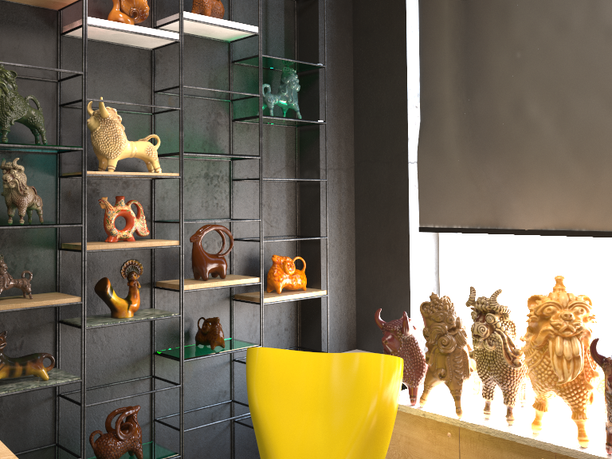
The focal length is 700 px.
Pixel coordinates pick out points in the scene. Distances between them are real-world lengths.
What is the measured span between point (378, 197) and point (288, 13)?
1259mm

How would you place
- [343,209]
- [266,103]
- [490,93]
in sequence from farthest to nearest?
1. [343,209]
2. [266,103]
3. [490,93]

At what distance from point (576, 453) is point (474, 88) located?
6.19 feet

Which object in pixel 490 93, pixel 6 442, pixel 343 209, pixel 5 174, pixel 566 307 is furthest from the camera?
pixel 343 209

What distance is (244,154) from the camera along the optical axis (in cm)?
372

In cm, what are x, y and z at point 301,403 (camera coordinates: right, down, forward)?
(-2, 68, 285)

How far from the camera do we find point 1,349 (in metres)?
2.99

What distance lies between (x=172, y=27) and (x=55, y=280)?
1401 mm

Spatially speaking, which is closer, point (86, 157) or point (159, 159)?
point (86, 157)

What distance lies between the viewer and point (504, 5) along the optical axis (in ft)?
11.6

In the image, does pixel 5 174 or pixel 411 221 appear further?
pixel 411 221

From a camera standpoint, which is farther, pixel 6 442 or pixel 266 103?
pixel 266 103

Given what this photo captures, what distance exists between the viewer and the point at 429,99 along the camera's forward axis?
396cm

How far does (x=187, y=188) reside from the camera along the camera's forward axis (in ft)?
12.5

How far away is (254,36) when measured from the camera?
12.4ft

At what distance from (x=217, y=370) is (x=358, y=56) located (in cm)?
206

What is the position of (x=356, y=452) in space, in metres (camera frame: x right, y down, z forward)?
(0.19, 0.83, 2.72)

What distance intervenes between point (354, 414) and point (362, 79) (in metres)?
2.29

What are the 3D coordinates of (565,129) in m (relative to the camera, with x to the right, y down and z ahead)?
(1.25, -0.48, 3.35)

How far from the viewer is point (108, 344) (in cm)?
352

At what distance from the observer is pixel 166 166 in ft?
12.2

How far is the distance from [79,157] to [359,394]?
174 cm

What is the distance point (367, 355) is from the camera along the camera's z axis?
9.06ft
